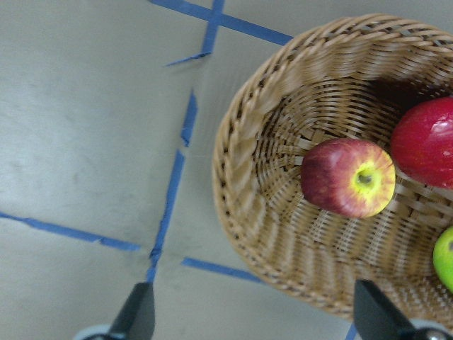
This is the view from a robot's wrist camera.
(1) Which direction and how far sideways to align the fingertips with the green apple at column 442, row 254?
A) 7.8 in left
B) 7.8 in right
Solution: B) 7.8 in right
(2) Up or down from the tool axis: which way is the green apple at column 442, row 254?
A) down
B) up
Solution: A) down
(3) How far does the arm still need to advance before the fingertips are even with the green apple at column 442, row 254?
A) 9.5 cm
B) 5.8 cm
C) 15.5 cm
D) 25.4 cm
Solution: C) 15.5 cm
